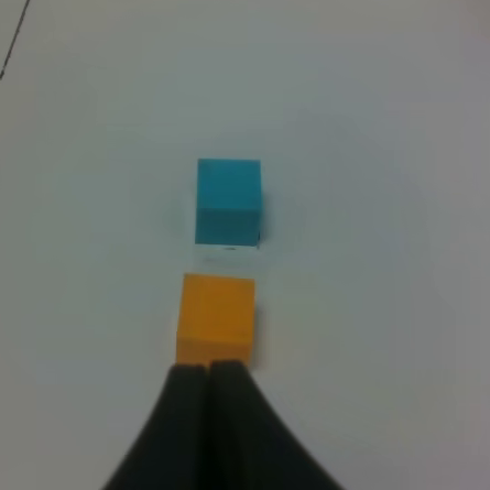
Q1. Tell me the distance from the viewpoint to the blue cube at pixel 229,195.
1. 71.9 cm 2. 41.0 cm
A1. 2

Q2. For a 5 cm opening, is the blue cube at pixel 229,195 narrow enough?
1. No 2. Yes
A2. 2

